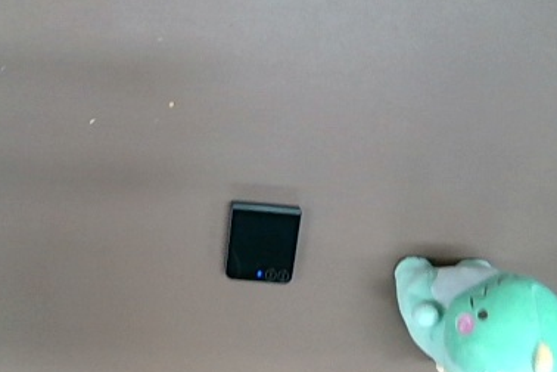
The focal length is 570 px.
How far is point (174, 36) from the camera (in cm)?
54.5
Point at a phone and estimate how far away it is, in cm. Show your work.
Location: (261, 242)
Opposite edges: (259, 280), (266, 204)
Size in the image = sqrt((266 - 259)**2 + (280 - 204)**2) = 76 px
Real size ~ 8.4 cm
Depth = focal length * real size / size in the image = 570 * 8.4 / 76 = 63.0 cm
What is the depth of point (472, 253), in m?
0.61
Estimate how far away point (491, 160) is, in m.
0.58
